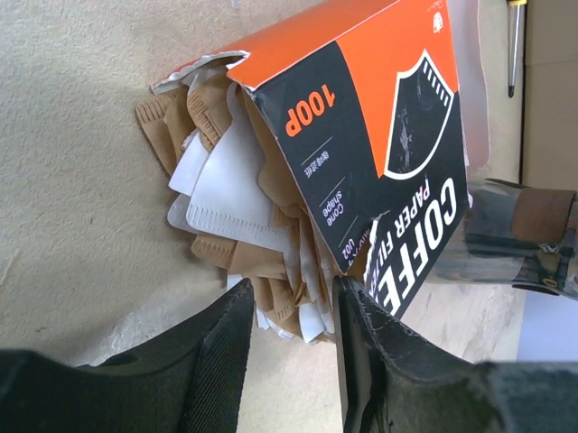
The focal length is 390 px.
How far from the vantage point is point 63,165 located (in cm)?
12.3

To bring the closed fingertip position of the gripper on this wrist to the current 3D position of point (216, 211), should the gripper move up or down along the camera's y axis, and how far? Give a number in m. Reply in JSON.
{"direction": "up", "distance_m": 0.027}

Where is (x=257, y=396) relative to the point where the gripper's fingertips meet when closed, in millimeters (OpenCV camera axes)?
(-20, 65, 48)

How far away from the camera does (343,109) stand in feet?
0.426

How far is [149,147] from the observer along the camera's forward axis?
0.465 feet

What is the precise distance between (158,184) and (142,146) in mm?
15

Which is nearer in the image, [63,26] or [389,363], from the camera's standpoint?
[389,363]

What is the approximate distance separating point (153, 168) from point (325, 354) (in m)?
0.153

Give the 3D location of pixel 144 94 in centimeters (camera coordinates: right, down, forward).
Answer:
(-5.0, -4.2, 13.8)

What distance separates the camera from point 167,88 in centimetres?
14.0

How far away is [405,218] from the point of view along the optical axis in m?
0.174

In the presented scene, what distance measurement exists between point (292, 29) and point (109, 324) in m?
0.119

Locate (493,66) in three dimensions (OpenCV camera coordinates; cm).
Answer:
(21.9, -16.1, 39.7)

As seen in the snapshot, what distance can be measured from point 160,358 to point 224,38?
0.129 metres

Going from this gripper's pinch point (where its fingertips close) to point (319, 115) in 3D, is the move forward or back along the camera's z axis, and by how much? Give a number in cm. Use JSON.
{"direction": "back", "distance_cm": 2.6}

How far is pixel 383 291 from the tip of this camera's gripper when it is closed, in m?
0.041

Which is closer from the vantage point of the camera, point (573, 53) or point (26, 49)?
point (26, 49)

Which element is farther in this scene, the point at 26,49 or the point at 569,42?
the point at 569,42

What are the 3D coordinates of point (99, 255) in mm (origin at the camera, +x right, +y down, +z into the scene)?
(-63, 13, 134)

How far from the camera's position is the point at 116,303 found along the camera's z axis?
140 mm

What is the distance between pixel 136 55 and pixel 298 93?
6.0 centimetres

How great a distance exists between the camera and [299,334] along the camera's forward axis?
0.174 meters

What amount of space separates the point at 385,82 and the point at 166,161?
0.283 feet

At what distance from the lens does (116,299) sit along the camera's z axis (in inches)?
5.49

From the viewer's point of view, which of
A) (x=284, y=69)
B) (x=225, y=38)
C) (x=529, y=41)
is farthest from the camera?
(x=529, y=41)

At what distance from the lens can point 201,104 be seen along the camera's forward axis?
0.129m

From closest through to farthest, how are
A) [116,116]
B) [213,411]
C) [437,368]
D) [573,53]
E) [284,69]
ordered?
[437,368]
[213,411]
[284,69]
[116,116]
[573,53]
